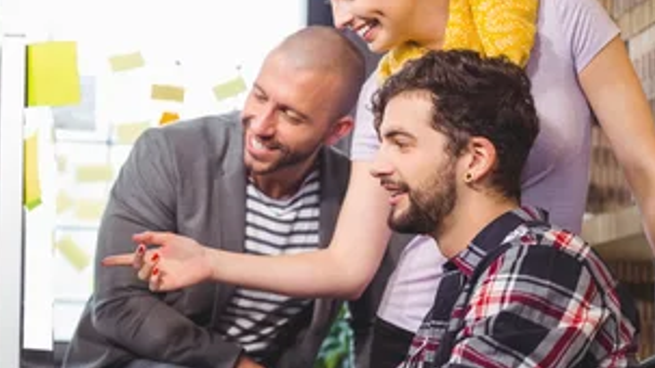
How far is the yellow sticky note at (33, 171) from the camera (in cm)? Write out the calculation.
Opposite edges: (32, 134), (32, 209)
Physical size ≈ 8.3 cm
Apparent size = 209 − 134 = 75 px
Focal length ≈ 1280 px
Depth = focal length × physical size ÷ apparent size = 1280 × 8.3 ÷ 75 = 141.7 cm
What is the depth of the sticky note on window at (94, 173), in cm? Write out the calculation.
Opposite edges: (75, 174), (113, 172)
Physical size ≈ 11.9 cm
Apparent size = √((113 − 75)² + (174 − 172)²) = 38 px
Depth = focal length × physical size ÷ apparent size = 1280 × 11.9 ÷ 38 = 400.8 cm
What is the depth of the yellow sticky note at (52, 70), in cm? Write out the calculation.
Opposite edges: (52, 41), (52, 107)
Physical size ≈ 6.9 cm
Apparent size = 107 − 41 = 66 px
Depth = focal length × physical size ÷ apparent size = 1280 × 6.9 ÷ 66 = 133.8 cm
